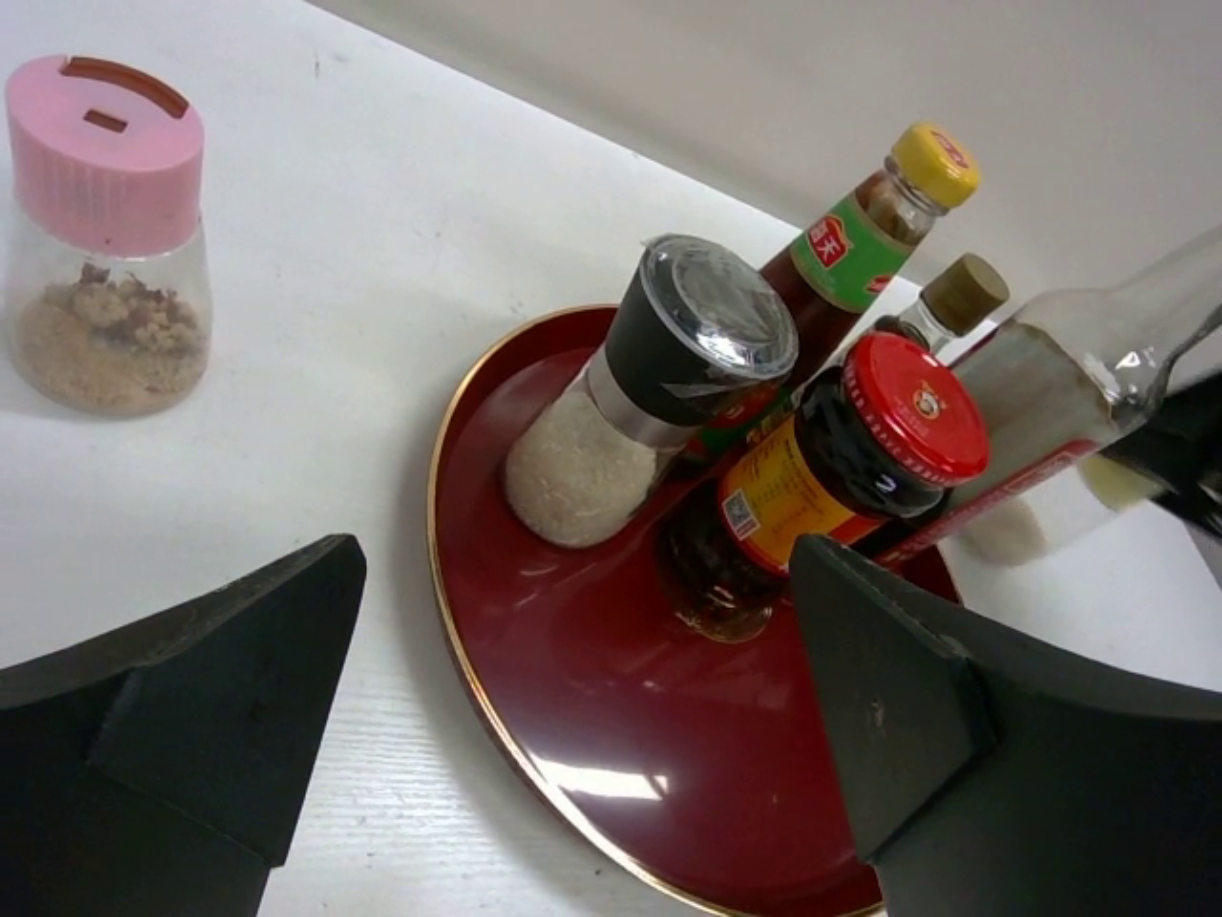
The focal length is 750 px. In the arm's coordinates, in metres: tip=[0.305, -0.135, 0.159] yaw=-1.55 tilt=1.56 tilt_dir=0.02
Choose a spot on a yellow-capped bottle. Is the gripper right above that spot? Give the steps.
Yellow-capped bottle: pixel (837, 266)
Going straight down, the gripper lands at: (374, 756)
Offset right in the image ≈ 0.109 m
Offset up in the image ≈ 0.162 m
Image right, in the arm's axes = (cos(yaw), sin(yaw)) = (cos(-1.55), sin(-1.55)) = (0.021, -1.000)
Image up, in the arm's axes = (-sin(yaw), cos(yaw)) = (1.000, 0.021)
Move = offset right * image right + offset up * image up = 0.109 * (0.021, -1.000) + 0.162 * (1.000, 0.021) = (0.164, -0.106) m
Target = tip + move = (0.305, -0.135) + (0.164, -0.106) = (0.469, -0.241) m
Length of the move = sqrt(0.164^2 + (-0.106)^2) = 0.195 m
Lined up (within 0.02 m)? 0.195 >= 0.02, so no
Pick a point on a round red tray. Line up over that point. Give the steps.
Round red tray: pixel (676, 744)
Going straight down, the gripper lands at: (374, 756)
Offset right in the image ≈ 0.119 m
Offset up in the image ≈ 0.022 m
Image right, in the arm's axes = (cos(yaw), sin(yaw)) = (cos(-1.55), sin(-1.55)) = (0.021, -1.000)
Image up, in the arm's axes = (-sin(yaw), cos(yaw)) = (1.000, 0.021)
Move = offset right * image right + offset up * image up = 0.119 * (0.021, -1.000) + 0.022 * (1.000, 0.021) = (0.024, -0.119) m
Target = tip + move = (0.305, -0.135) + (0.024, -0.119) = (0.329, -0.254) m
Length of the move = sqrt(0.024^2 + (-0.119)^2) = 0.121 m
Lined up already (within 0.02 m)? 0.121 >= 0.02, so no
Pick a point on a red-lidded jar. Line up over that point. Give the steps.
Red-lidded jar: pixel (884, 430)
Going straight down, the gripper lands at: (374, 756)
Offset right in the image ≈ 0.122 m
Offset up in the image ≈ 0.090 m
Image right, in the arm's axes = (cos(yaw), sin(yaw)) = (cos(-1.55), sin(-1.55)) = (0.021, -1.000)
Image up, in the arm's axes = (-sin(yaw), cos(yaw)) = (1.000, 0.021)
Move = offset right * image right + offset up * image up = 0.122 * (0.021, -1.000) + 0.090 * (1.000, 0.021) = (0.093, -0.120) m
Target = tip + move = (0.305, -0.135) + (0.093, -0.120) = (0.398, -0.255) m
Length of the move = sqrt(0.093^2 + (-0.120)^2) = 0.152 m
Lined up already (within 0.02 m)? 0.152 >= 0.02, so no
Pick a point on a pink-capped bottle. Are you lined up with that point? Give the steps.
Pink-capped bottle: pixel (107, 300)
Going straight down, the gripper lands at: (374, 756)
Offset right in the image ≈ -0.120 m
Offset up in the image ≈ 0.104 m
Image right, in the arm's axes = (cos(yaw), sin(yaw)) = (cos(-1.55), sin(-1.55)) = (0.021, -1.000)
Image up, in the arm's axes = (-sin(yaw), cos(yaw)) = (1.000, 0.021)
Move = offset right * image right + offset up * image up = -0.120 * (0.021, -1.000) + 0.104 * (1.000, 0.021) = (0.101, 0.122) m
Target = tip + move = (0.305, -0.135) + (0.101, 0.122) = (0.406, -0.013) m
Length of the move = sqrt(0.101^2 + 0.122^2) = 0.158 m
Lined up (within 0.02 m)? 0.158 >= 0.02, so no
